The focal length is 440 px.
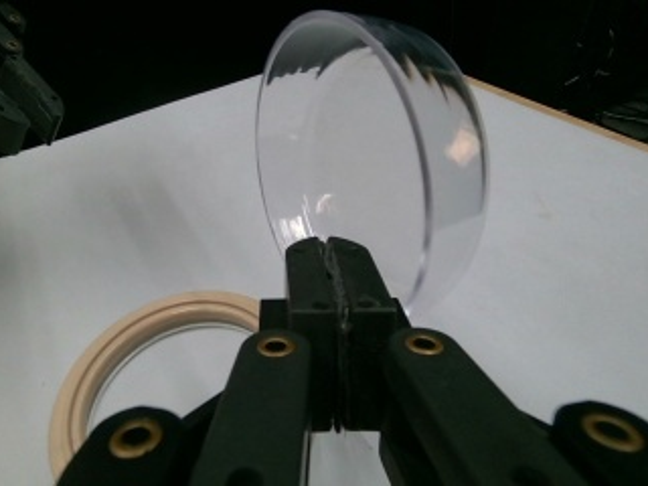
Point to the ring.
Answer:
(152, 335)

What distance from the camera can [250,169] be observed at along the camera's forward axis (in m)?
0.38

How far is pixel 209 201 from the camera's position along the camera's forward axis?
1.150ft

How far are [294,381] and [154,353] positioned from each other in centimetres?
21.4

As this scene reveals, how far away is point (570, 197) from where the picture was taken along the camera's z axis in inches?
12.95

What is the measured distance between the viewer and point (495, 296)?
26.6 centimetres

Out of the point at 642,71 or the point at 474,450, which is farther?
the point at 642,71

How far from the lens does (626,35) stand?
1.50 meters

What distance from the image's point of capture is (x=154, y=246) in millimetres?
315

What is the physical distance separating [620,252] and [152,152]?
1.250 ft

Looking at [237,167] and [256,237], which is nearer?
[256,237]

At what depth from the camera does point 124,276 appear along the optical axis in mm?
294

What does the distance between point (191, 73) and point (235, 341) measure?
2.778 feet

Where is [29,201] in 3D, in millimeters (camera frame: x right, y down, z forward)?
(-257, -36, 361)

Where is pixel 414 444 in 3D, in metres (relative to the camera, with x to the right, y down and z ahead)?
(0.013, 0.030, 0.067)

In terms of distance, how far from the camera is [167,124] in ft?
1.48

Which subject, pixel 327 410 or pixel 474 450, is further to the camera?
pixel 327 410

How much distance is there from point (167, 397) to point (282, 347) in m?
0.18
